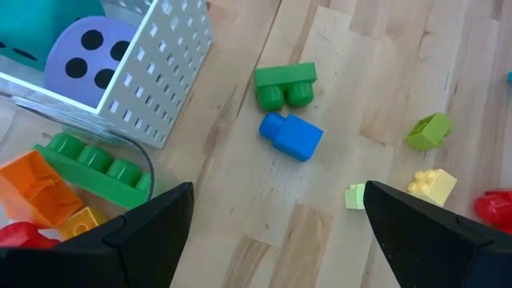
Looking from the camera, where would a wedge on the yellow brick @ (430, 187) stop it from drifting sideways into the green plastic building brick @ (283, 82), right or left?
left
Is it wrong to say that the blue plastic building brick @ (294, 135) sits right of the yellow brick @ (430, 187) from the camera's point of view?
yes
